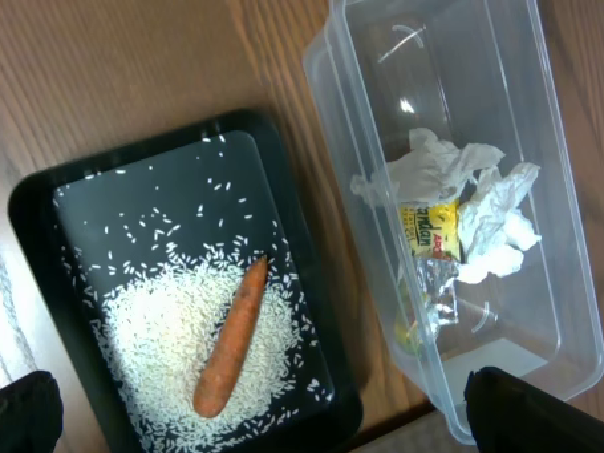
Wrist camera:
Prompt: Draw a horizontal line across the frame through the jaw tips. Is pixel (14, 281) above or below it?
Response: above

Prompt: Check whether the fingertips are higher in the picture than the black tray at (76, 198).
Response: no

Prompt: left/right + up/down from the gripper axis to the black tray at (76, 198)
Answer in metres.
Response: 0.136 left and 0.040 down

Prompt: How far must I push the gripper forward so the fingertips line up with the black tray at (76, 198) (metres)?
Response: 0.227

